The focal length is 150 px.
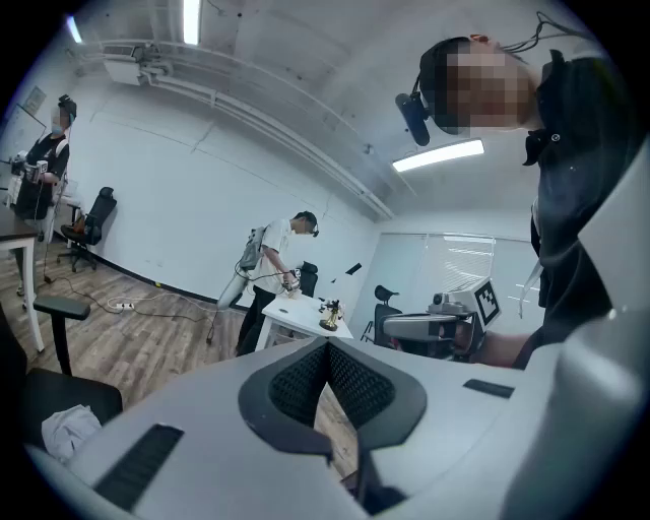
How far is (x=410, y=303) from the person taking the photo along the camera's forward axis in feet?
7.246

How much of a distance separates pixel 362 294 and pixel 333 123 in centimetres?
316.5

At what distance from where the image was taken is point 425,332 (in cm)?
16.8

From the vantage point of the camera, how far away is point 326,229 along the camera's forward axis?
2.825 meters

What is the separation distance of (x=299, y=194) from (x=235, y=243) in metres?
1.338

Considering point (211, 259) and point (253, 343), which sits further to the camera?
point (211, 259)

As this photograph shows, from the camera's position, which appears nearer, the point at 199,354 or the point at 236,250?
the point at 199,354

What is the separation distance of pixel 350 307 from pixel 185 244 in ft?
10.321

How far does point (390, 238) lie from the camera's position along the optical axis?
2.953 metres

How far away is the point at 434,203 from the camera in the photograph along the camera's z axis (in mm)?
2332

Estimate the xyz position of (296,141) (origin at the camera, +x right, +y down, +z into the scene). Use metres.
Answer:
(-0.429, -1.754, 1.881)

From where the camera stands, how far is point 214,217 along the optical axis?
1.946m

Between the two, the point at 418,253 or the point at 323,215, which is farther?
the point at 323,215

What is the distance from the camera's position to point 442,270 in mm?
1961

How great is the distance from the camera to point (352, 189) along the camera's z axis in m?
2.535

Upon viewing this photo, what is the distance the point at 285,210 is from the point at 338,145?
149.3 centimetres

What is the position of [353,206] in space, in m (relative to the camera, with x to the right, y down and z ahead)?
(0.599, -1.161, 3.092)
